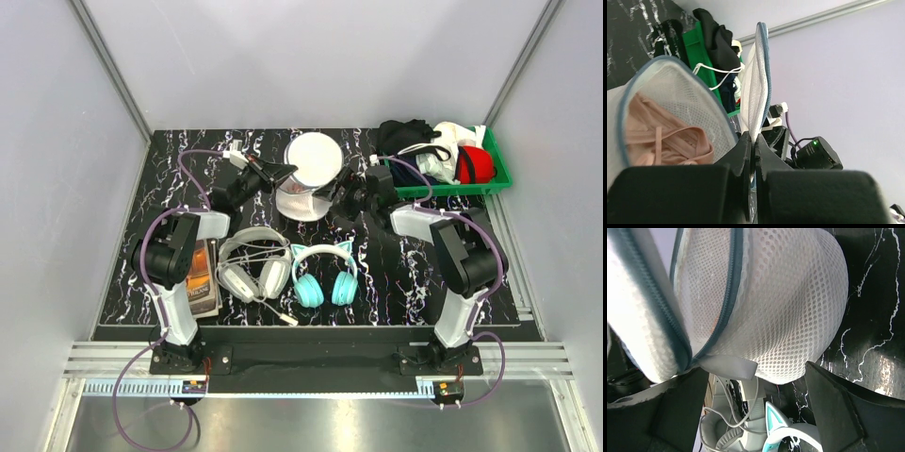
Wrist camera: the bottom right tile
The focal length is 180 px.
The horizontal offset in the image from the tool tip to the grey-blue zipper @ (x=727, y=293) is 16 mm to the left.
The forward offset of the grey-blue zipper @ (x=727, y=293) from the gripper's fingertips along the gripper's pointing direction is 7 mm.
